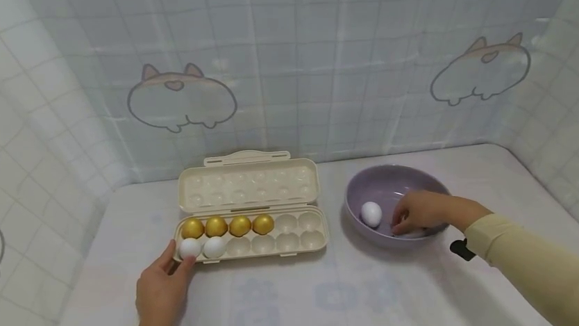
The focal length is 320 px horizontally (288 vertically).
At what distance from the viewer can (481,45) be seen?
0.602 metres

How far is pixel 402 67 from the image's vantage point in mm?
625

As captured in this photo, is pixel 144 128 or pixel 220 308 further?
pixel 144 128

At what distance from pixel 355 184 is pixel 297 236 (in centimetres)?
16.9

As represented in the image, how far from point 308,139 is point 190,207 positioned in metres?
0.311

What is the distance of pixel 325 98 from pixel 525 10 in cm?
38.4

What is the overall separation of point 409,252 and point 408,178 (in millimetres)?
162

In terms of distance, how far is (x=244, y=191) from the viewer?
709 millimetres

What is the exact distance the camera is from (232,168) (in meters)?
0.709

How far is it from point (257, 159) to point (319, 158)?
0.177 meters

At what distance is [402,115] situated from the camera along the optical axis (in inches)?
28.72

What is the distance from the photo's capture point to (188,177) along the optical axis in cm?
70.5

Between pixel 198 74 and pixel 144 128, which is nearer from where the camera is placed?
pixel 198 74

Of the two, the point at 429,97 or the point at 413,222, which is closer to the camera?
the point at 413,222

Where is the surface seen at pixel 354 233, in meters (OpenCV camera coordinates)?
(0.133, 0.160, 0.664)

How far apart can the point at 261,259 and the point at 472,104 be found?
59.5 cm

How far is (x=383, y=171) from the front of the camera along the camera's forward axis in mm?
675

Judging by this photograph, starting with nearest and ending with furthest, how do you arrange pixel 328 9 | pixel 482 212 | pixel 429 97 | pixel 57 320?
pixel 482 212, pixel 328 9, pixel 57 320, pixel 429 97

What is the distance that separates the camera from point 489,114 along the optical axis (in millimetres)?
754

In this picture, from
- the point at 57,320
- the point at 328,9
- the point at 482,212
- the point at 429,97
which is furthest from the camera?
the point at 429,97

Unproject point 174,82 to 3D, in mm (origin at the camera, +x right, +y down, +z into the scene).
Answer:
(-215, -166, 600)

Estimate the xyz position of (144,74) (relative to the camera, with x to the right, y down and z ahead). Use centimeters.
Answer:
(-26.3, -17.8, 58.3)

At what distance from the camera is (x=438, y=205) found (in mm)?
512
